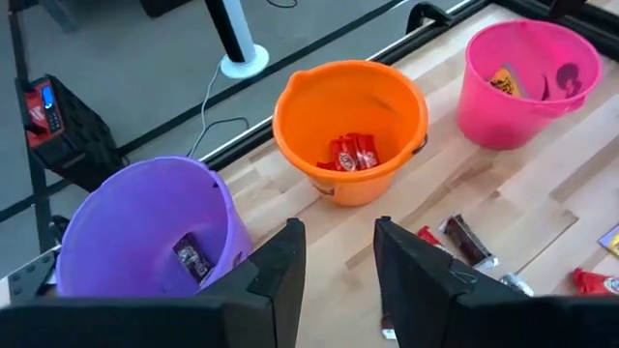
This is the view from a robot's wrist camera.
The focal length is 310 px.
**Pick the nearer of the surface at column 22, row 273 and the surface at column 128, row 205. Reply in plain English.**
In the comparison between the surface at column 22, row 273 and the surface at column 128, row 205, the closer to the camera is the surface at column 128, row 205.

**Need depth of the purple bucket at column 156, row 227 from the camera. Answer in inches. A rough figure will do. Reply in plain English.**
The purple bucket at column 156, row 227 appears at a camera distance of 16 in.

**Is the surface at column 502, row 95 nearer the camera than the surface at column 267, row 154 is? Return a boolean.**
true

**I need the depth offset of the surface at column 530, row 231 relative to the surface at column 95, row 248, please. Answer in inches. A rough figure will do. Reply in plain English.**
The depth of the surface at column 530, row 231 exceeds that of the surface at column 95, row 248 by 2 in.

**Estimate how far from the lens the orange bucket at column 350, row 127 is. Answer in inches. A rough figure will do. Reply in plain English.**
The orange bucket at column 350, row 127 lies at roughly 17 in from the camera.

